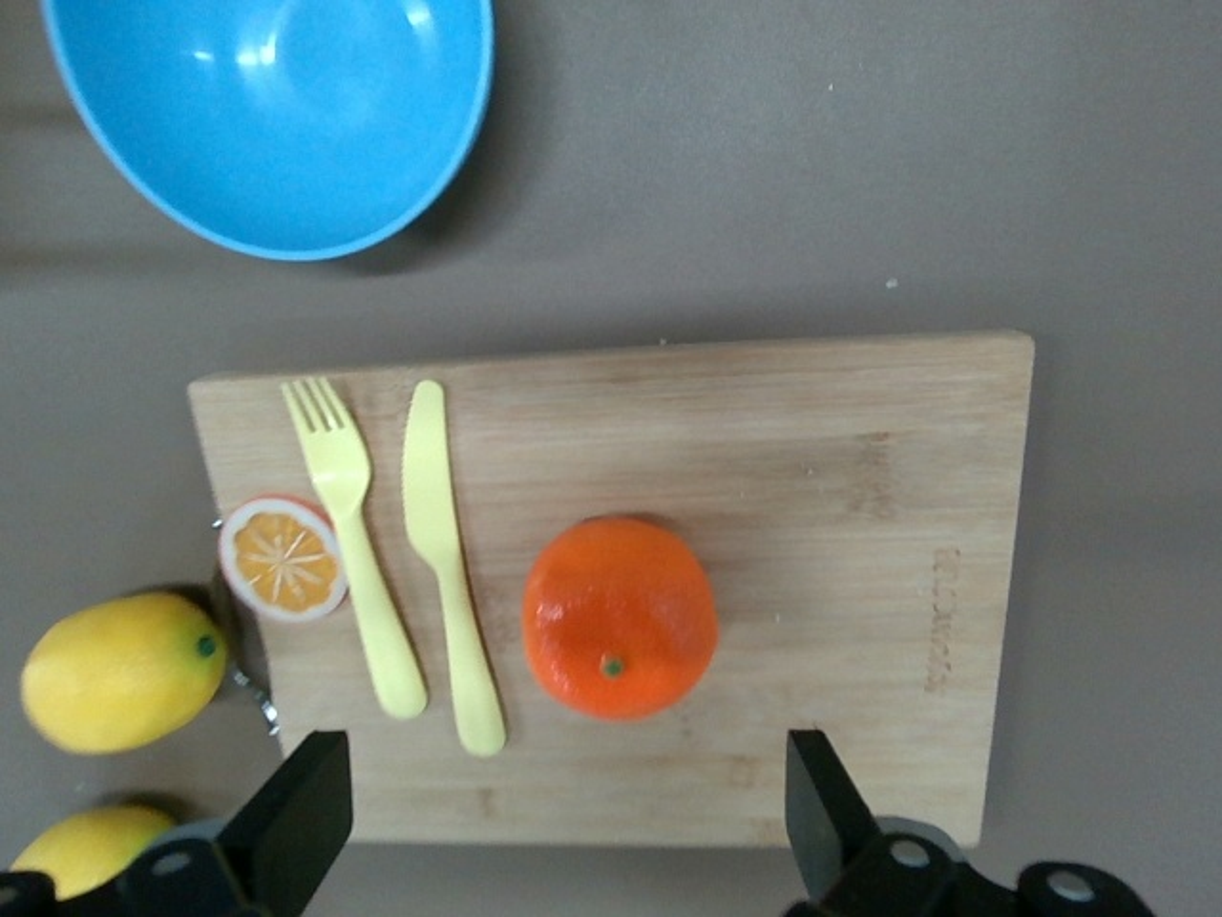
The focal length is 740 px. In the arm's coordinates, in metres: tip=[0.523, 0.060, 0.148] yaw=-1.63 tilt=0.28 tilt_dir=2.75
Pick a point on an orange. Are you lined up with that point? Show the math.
Orange: at (617, 602)
Going straight down, the gripper lands at: (624, 494)
Error right in the image ~ 0.001 m
Error up in the image ~ -0.019 m
Image right, in the arm's axes = (cos(yaw), sin(yaw)) = (cos(-1.63), sin(-1.63)) = (-0.059, -0.998)
Image up, in the arm's axes = (-sin(yaw), cos(yaw)) = (0.998, -0.059)
Move = error right * image right + error up * image up = 0.001 * (-0.059, -0.998) + (-0.019) * (0.998, -0.059) = (-0.019, 0.000) m
Goal = tip + move = (0.523, 0.060) + (-0.019, 0.000) = (0.504, 0.060) m
Length of the move = sqrt((-0.019)**2 + 0.000**2) = 0.019 m
Lined up (within 0.02 m)? 0.019 < 0.02, so yes
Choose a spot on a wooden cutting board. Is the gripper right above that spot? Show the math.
Wooden cutting board: at (837, 476)
Going straight down, the gripper lands at: (624, 494)
Error right in the image ~ 0.084 m
Error up in the image ~ 0.009 m
Image right, in the arm's axes = (cos(yaw), sin(yaw)) = (cos(-1.63), sin(-1.63)) = (-0.059, -0.998)
Image up, in the arm's axes = (-sin(yaw), cos(yaw)) = (0.998, -0.059)
Move = error right * image right + error up * image up = 0.084 * (-0.059, -0.998) + 0.009 * (0.998, -0.059) = (0.004, -0.084) m
Goal = tip + move = (0.523, 0.060) + (0.004, -0.084) = (0.527, -0.024) m
Length of the move = sqrt(0.004**2 + (-0.084)**2) = 0.084 m
Lined up (within 0.02 m)? 0.084 >= 0.02, so no
